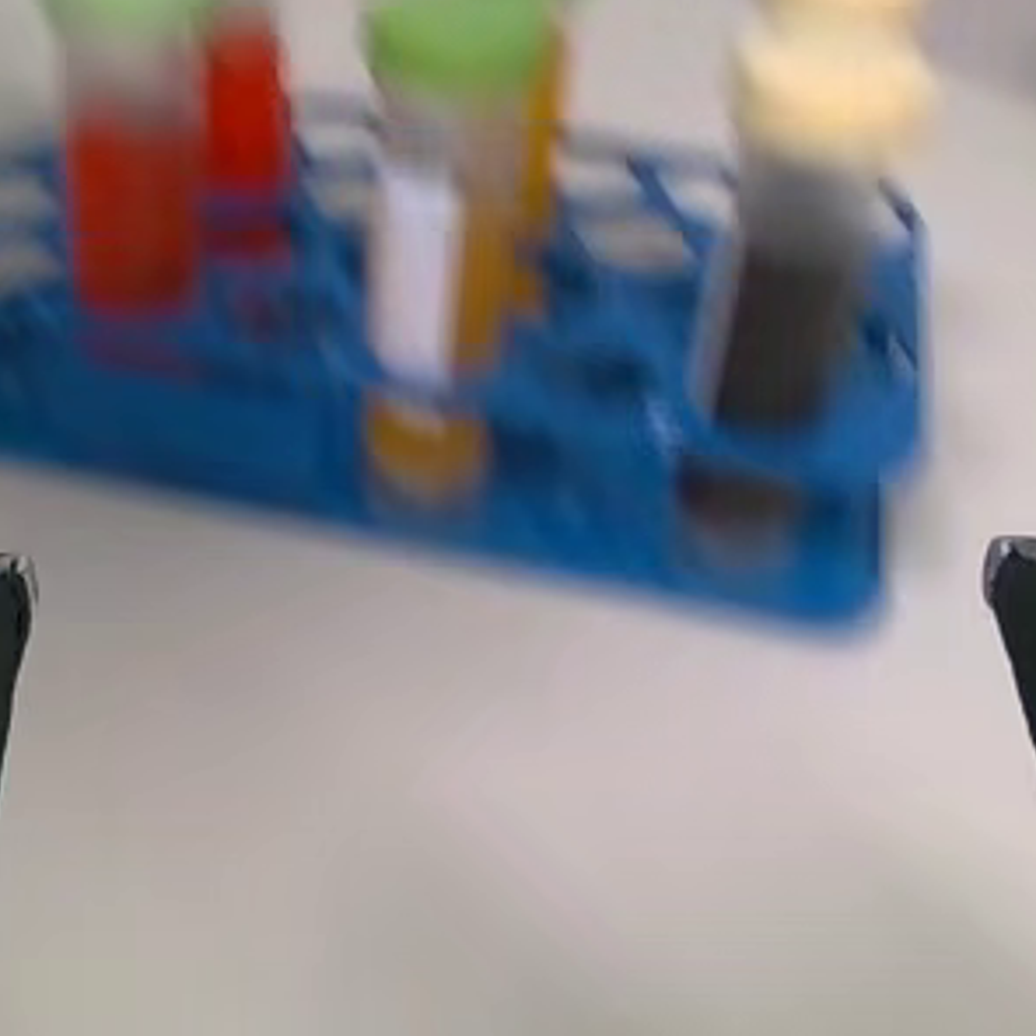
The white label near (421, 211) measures 17 millimeters across.
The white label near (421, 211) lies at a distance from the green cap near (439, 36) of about 33 millimeters.
